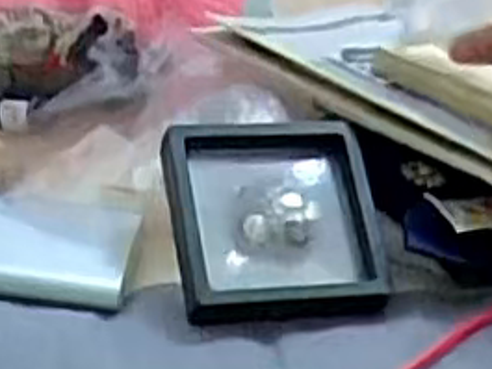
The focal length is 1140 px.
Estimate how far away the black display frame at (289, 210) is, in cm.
50.4
